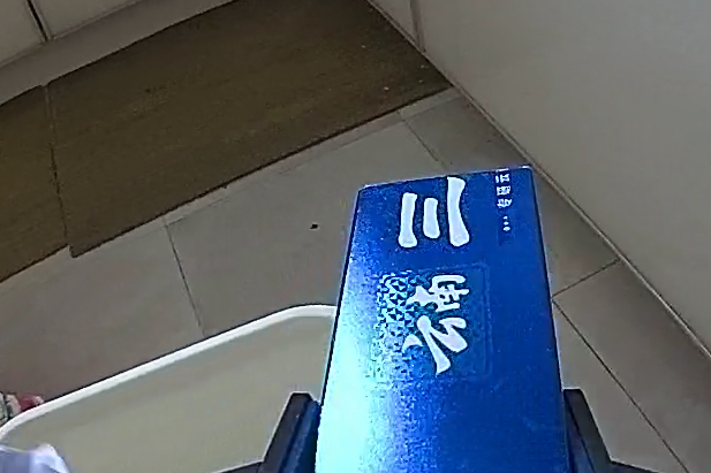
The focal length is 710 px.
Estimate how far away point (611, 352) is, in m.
0.59
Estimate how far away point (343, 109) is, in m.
0.83
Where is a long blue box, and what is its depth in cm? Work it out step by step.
Location: (445, 401)
Opposite edges: (314, 460), (567, 446)
Span in pixels = √((567 − 314)² + (460 − 446)²) = 253 px
Actual span ≈ 3.7 cm
Distance = focal length × actual span / span in pixels = 710 × 3.7 / 253 = 10.4 cm
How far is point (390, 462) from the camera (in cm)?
9.9
